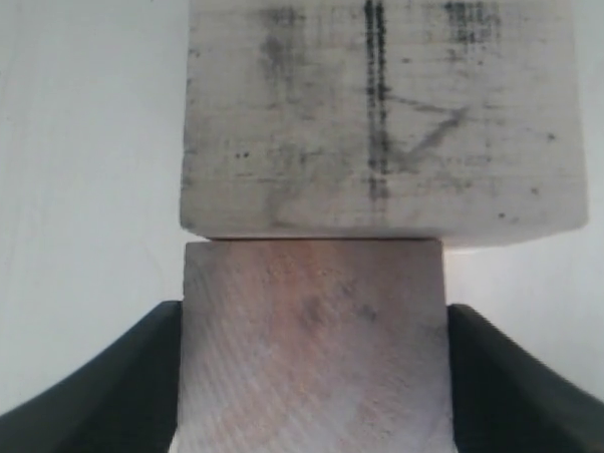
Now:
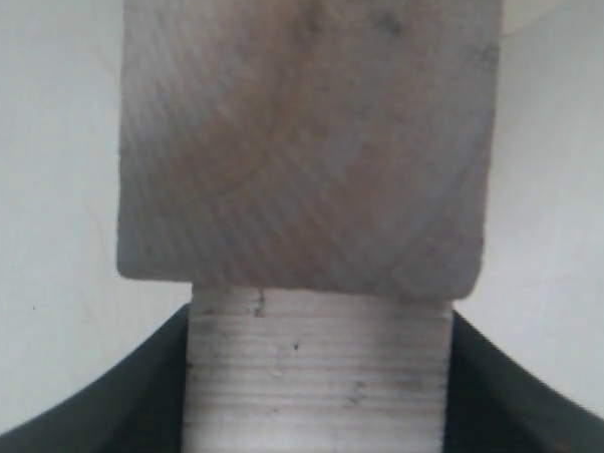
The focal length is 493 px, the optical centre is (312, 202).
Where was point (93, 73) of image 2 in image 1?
[148, 278]
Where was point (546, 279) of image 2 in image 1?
hidden
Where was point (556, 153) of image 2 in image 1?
[527, 323]
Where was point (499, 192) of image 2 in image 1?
hidden
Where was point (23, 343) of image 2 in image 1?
out of view
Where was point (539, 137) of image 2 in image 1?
[511, 310]
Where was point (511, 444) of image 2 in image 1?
on the gripper
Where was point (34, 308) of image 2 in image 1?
out of view
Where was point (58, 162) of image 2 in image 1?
hidden
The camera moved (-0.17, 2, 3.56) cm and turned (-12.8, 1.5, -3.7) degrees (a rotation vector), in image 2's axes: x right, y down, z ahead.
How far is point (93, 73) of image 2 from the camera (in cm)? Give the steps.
In image 1: (148, 278)
Lens distortion: small
Without the rotation = (148, 278) rotated by (12.8, -1.5, 3.7) degrees = (134, 156)
Parallax in y = 156 - 73 = 83 px
Pixels from centre = 156 - 202 = -46 px
Depth = (focal length * move down - pixels from centre * move ahead) / parallax = (493 * 2 - (-46) * 3.56) / 83 = (986 - (-163.76)) / 83 = 1149.76 / 83 = 13.9 cm
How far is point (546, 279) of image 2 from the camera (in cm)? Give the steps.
In image 1: hidden, so can't triangulate
Depth by eye: about 14.0 cm
